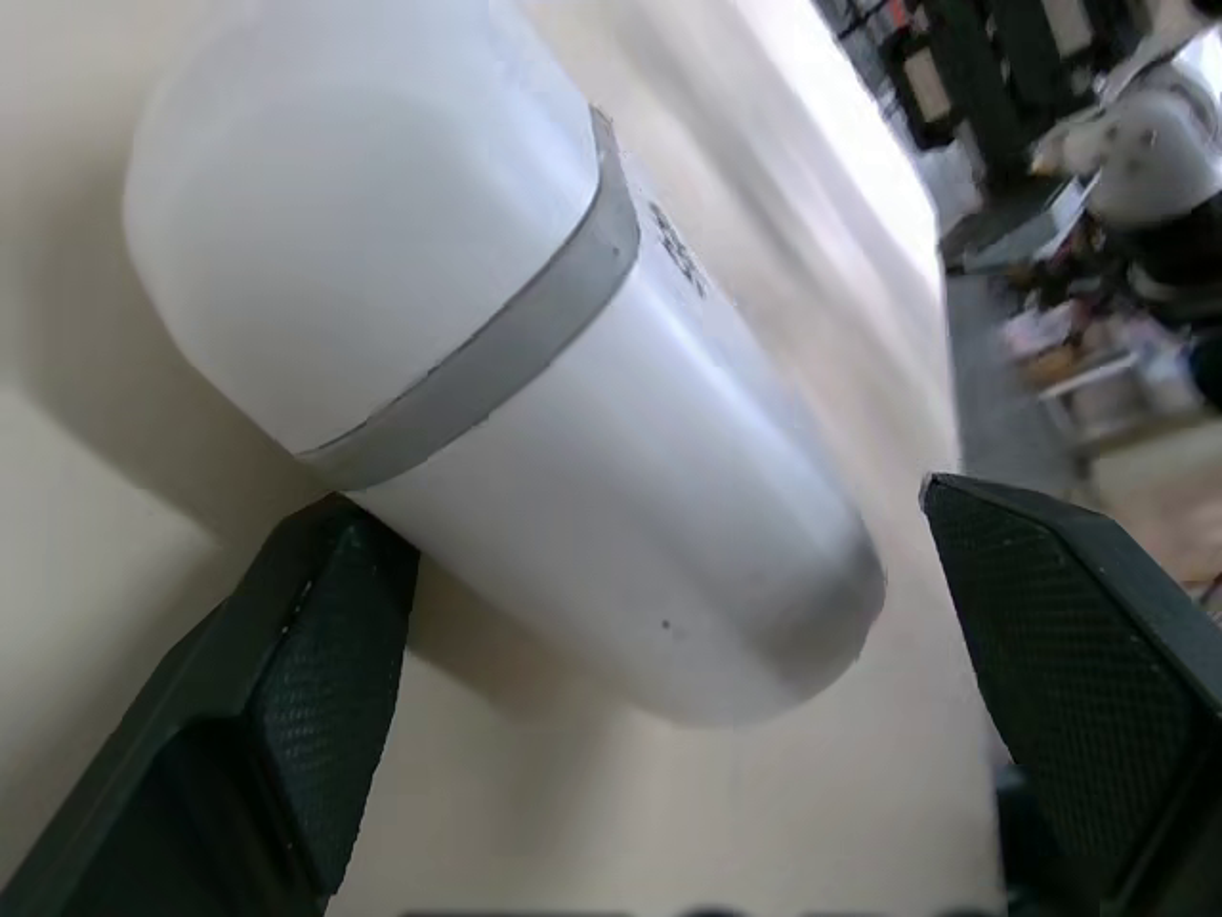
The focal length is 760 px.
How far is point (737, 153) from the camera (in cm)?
25.0
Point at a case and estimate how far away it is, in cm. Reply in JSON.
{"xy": [516, 384], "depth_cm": 6.6}
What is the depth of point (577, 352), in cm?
6.6
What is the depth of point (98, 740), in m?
0.065
